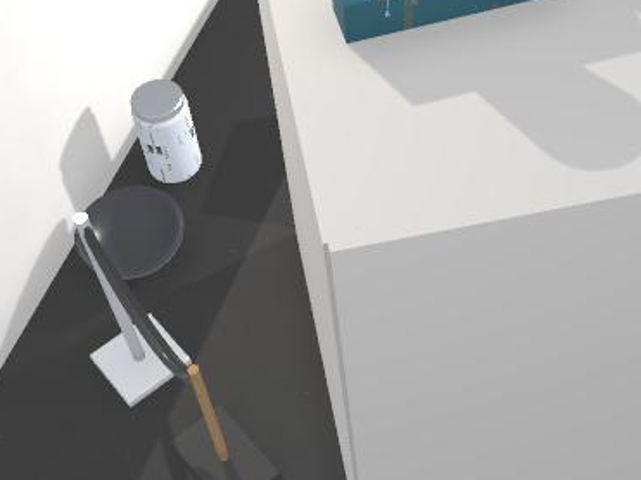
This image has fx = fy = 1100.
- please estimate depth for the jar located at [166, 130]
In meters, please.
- roughly 1.55 meters
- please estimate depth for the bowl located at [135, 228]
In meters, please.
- roughly 1.60 meters
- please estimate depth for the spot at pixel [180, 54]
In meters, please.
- roughly 1.85 meters
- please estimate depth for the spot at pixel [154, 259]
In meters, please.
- roughly 1.57 meters
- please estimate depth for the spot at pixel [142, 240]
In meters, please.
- roughly 1.59 meters
